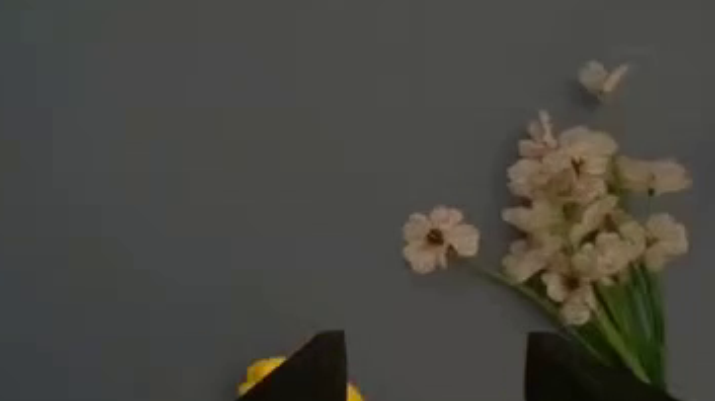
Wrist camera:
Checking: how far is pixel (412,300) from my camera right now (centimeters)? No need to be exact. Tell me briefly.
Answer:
The camera is separated from pixel (412,300) by 29 cm.
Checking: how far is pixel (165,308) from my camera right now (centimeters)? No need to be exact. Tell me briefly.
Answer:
The camera is separated from pixel (165,308) by 24 cm.
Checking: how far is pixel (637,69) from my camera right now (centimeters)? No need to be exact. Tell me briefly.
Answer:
The camera is separated from pixel (637,69) by 43 cm.
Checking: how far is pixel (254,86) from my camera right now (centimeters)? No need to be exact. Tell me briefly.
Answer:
The camera is separated from pixel (254,86) by 29 cm.
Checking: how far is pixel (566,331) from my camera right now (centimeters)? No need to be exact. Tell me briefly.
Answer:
The camera is separated from pixel (566,331) by 32 cm.
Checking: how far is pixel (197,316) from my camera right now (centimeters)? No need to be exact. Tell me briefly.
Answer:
The camera is separated from pixel (197,316) by 25 cm.
